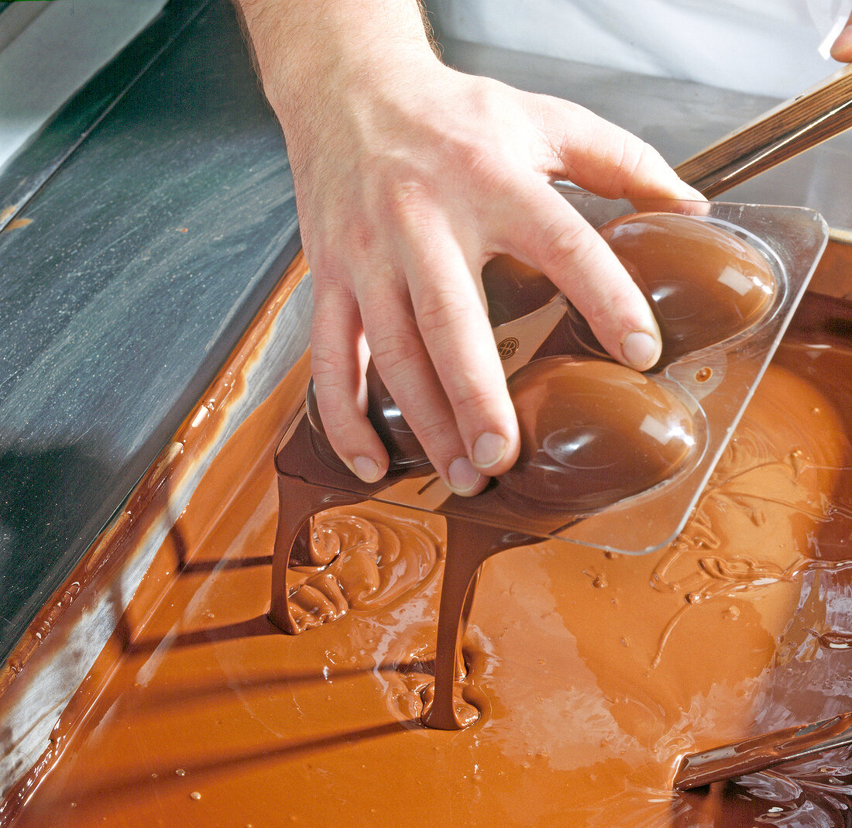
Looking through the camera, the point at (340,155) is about 47 cm away.
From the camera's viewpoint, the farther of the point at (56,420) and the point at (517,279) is the point at (56,420).
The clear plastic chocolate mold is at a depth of 40 cm.
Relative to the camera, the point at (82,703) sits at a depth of 50 cm.
